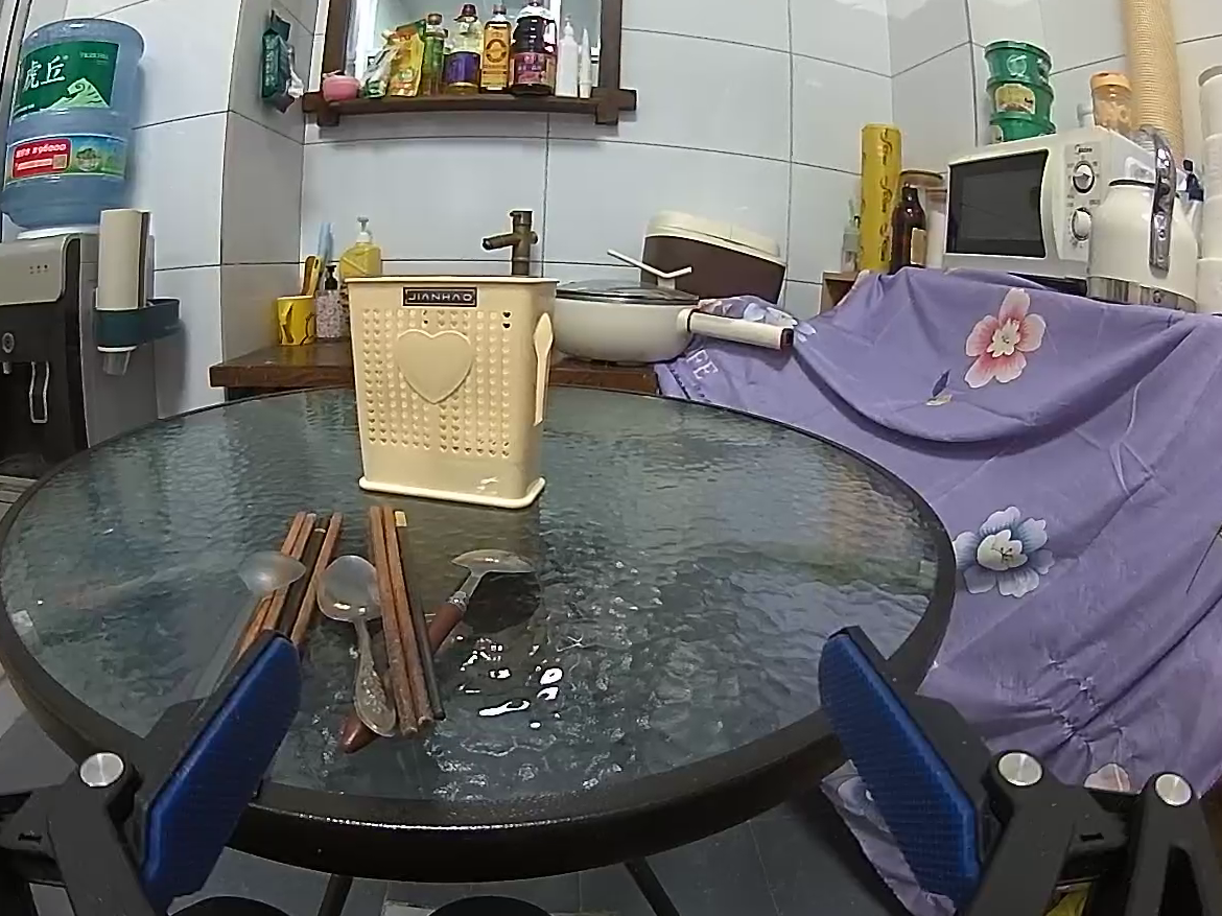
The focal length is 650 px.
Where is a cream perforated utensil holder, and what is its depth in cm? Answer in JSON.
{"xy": [449, 353], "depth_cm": 42.1}
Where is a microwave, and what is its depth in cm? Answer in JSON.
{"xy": [1024, 203], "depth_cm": 81.0}
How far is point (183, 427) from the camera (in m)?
0.625
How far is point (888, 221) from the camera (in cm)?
124.2
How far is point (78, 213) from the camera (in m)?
0.845
